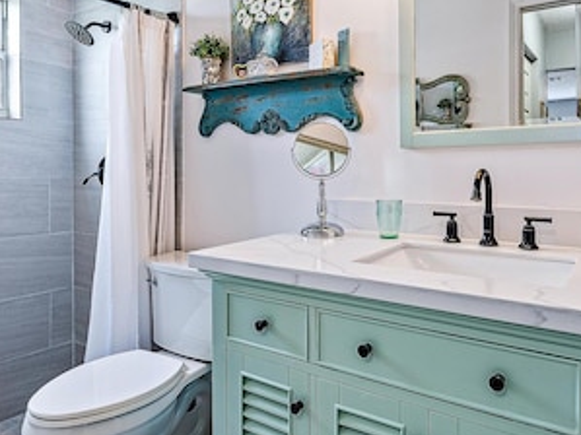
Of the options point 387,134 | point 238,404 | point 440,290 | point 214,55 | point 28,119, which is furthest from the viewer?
point 28,119

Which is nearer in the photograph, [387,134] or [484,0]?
[484,0]

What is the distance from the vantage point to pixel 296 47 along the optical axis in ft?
5.89

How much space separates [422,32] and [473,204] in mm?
592

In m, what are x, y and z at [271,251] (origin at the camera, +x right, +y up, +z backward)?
(-0.05, -0.09, -1.36)

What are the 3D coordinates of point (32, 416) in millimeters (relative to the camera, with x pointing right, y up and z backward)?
(-754, -579, -1522)

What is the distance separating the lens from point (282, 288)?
118 cm

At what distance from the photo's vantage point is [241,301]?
1.28 m

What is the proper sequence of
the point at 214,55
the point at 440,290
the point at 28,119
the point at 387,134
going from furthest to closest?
the point at 28,119 > the point at 214,55 > the point at 387,134 > the point at 440,290

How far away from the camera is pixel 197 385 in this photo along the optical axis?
6.13 ft

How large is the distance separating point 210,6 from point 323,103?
78cm

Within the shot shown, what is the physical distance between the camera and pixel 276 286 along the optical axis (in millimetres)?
1188

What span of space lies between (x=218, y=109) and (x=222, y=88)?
10 cm

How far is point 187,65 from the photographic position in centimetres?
219

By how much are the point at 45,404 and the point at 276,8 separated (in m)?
1.58

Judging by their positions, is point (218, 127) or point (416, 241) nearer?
point (416, 241)

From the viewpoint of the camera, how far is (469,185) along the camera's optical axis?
146 cm

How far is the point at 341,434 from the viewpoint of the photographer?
1103 mm

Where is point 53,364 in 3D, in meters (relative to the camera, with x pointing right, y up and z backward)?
(-1.22, -0.74, -2.64)

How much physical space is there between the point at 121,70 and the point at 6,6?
972 millimetres

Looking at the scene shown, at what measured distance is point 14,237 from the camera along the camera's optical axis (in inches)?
96.8

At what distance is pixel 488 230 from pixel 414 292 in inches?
21.3
